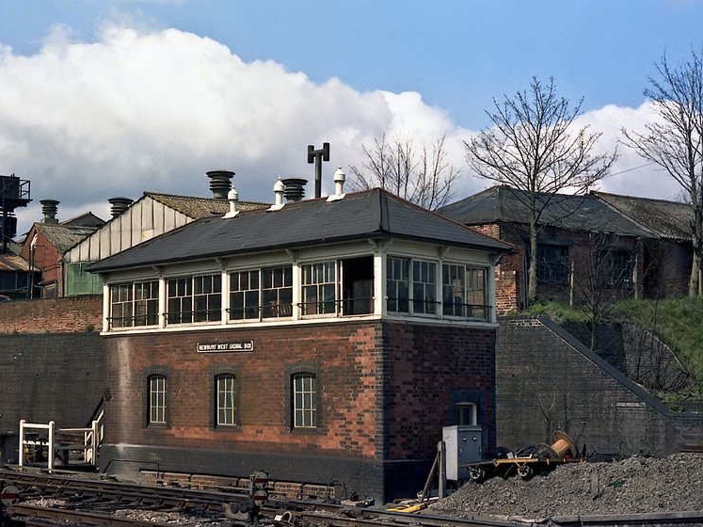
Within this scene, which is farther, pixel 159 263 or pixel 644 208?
pixel 644 208

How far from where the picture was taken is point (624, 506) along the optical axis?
1731cm

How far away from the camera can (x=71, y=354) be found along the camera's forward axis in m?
37.1

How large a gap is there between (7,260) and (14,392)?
962 inches

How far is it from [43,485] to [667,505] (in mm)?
13730

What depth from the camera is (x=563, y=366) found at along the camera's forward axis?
26.4 meters

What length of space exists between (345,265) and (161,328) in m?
6.12

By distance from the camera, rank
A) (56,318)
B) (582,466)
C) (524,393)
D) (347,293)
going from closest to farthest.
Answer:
(582,466) → (347,293) → (524,393) → (56,318)

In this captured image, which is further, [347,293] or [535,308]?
[535,308]

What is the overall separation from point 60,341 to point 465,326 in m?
20.2

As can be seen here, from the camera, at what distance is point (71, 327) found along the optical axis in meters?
39.9

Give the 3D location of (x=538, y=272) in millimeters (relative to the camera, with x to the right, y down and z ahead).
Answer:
(7147, 341, 36395)

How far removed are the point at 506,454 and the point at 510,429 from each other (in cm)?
517

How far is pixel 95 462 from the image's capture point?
29.0 metres

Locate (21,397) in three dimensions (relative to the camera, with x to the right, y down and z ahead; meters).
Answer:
(-13.48, 5.47, 38.58)

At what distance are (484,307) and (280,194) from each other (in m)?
6.66

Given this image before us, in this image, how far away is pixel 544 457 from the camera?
19751mm

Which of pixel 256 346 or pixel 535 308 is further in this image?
pixel 535 308

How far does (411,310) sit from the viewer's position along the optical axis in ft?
72.4

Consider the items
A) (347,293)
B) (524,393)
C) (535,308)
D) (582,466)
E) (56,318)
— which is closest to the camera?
(582,466)

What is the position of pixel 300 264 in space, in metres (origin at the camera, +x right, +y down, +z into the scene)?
(-1.23, 0.03, 23.00)

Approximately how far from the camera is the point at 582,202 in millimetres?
41628

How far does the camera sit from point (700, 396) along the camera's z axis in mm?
26920
